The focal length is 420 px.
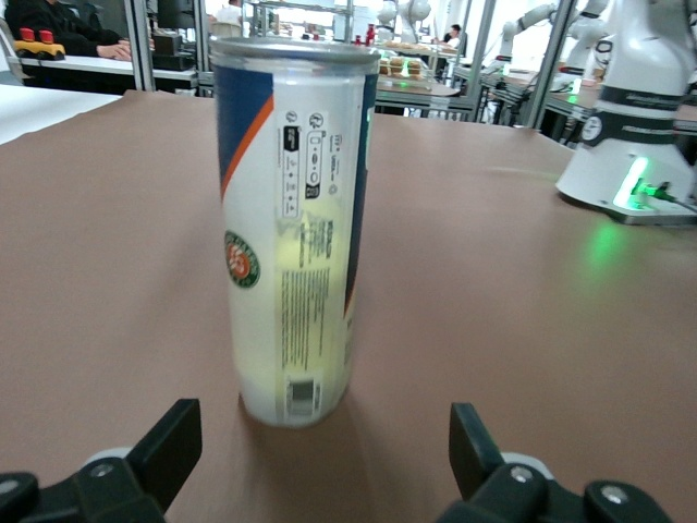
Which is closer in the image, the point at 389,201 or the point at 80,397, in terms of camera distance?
the point at 80,397

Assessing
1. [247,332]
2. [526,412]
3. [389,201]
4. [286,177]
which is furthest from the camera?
[389,201]

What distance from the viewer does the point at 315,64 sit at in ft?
0.50

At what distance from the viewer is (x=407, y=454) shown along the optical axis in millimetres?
253

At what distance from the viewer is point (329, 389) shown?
24.8 cm

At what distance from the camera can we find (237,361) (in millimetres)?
243

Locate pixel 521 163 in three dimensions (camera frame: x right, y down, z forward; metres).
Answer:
(0.349, -0.211, 0.868)

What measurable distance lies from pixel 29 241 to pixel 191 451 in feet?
1.32

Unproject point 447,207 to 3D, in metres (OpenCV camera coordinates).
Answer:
(0.138, -0.085, 0.614)

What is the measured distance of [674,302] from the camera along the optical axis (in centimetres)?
43.8

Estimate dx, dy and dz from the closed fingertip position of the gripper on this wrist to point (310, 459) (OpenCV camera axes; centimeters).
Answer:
(-1.3, 5.0, 8.0)

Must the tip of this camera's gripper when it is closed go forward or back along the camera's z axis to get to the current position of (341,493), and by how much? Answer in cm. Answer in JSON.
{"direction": "forward", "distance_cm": 6.4}

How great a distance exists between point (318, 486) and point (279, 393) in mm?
55

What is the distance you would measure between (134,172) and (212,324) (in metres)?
0.40

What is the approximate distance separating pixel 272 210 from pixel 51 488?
11.7 centimetres

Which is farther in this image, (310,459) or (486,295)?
(486,295)

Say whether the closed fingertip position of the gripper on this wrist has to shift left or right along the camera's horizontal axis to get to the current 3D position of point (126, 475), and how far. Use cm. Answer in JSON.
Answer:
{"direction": "left", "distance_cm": 4.5}

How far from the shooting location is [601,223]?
0.61 metres

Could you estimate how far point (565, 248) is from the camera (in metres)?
0.53

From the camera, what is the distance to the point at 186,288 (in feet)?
1.25

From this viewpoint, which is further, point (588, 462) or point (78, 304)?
point (78, 304)

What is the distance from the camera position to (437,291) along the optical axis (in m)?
0.42

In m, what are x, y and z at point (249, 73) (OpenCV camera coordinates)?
(-0.037, -0.070, 0.153)

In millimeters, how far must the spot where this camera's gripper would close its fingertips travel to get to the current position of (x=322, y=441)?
101

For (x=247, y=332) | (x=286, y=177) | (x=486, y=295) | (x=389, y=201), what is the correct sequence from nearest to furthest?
(x=286, y=177) → (x=247, y=332) → (x=486, y=295) → (x=389, y=201)

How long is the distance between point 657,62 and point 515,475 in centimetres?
68.0

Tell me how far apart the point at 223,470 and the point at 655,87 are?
699 millimetres
